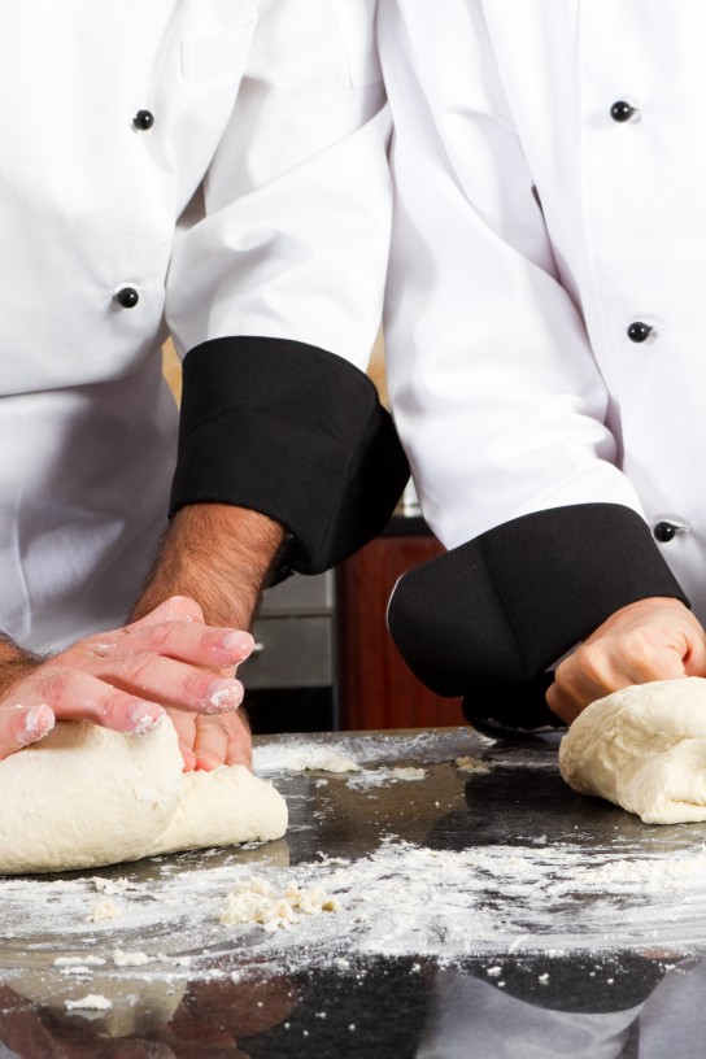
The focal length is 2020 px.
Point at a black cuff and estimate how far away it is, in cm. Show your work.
Pixel: (523, 597)
Edge pixels: (401, 652), (650, 540)
Apparent size = sqrt((650 - 401)^2 + (652 - 540)^2) = 273 px
Actual size: about 19.8 cm
Distance = focal length * actual size / apparent size = 2020 * 19.8 / 273 = 146.5 cm
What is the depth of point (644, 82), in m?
1.52
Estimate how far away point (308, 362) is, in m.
1.54
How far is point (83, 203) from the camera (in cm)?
153.7
